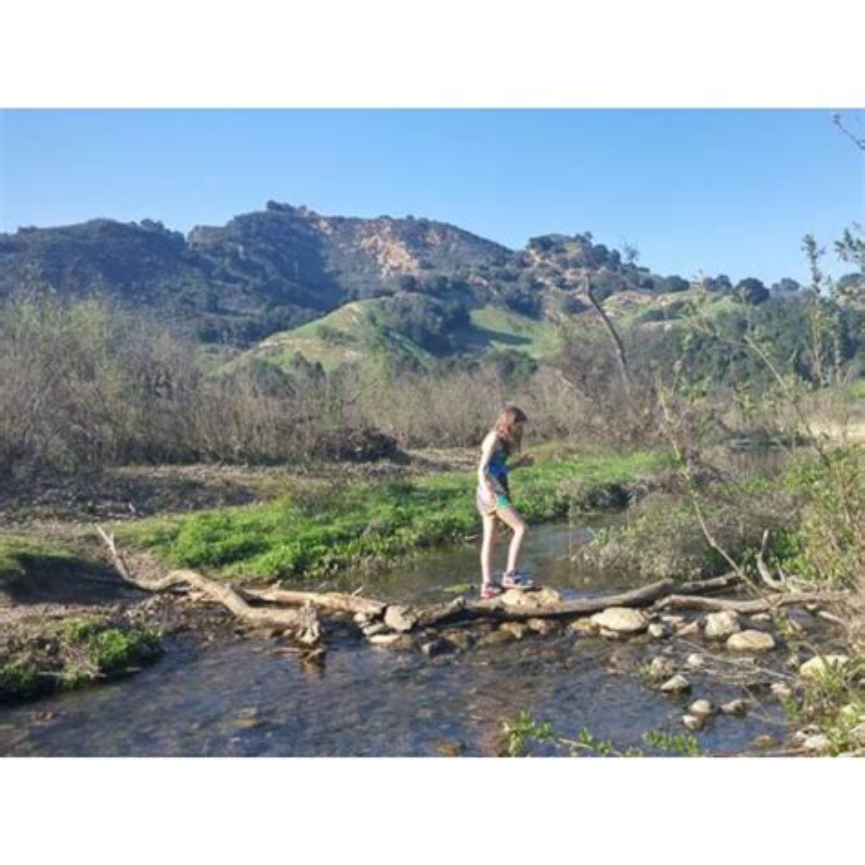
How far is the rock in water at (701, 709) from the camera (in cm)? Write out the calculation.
Opposite edges: (687, 708), (716, 708)
Real size ≈ 23.6 cm
Size in the image = 716 − 687 = 29 px
Focal length ≈ 970 px
Distance = focal length × real size ÷ size in the image = 970 × 23.6 ÷ 29 = 789.4 cm
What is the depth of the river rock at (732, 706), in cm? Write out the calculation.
Opposite edges: (719, 707), (748, 707)
Real size ≈ 24.2 cm
Size in the image = 748 − 719 = 29 px
Distance = focal length × real size ÷ size in the image = 970 × 24.2 ÷ 29 = 809.4 cm
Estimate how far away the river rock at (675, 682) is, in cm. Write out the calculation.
Opposite edges: (659, 688), (690, 681)
Real size ≈ 27.5 cm
Size in the image = √((690 − 659)² + (688 − 681)²) = 32 px
Distance = focal length × real size ÷ size in the image = 970 × 27.5 ÷ 32 = 833.6 cm
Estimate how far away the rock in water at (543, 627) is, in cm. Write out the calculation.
Opposite edges: (526, 625), (560, 626)
Real size ≈ 37.6 cm
Size in the image = √((560 − 526)² + (626 − 625)²) = 34 px
Distance = focal length × real size ÷ size in the image = 970 × 37.6 ÷ 34 = 1072.7 cm
